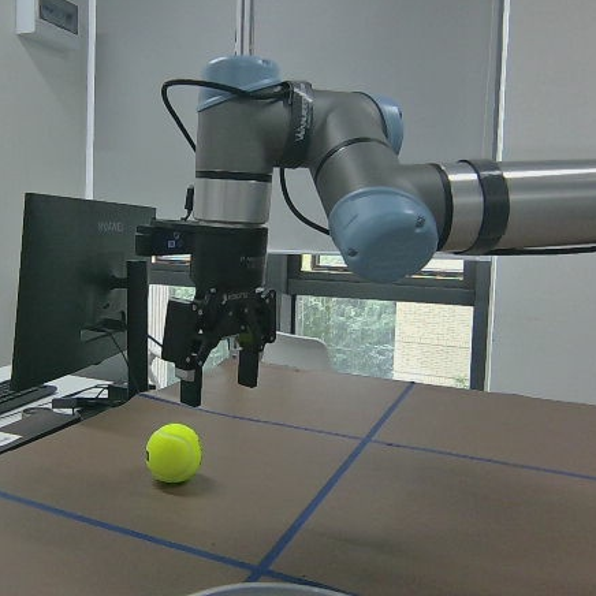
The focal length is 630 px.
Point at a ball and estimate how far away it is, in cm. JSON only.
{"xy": [172, 453], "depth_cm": 72.2}
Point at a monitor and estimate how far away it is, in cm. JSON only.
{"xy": [82, 291], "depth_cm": 113.6}
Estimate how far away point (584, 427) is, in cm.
98.6
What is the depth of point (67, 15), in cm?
260.8
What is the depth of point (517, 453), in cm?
87.0
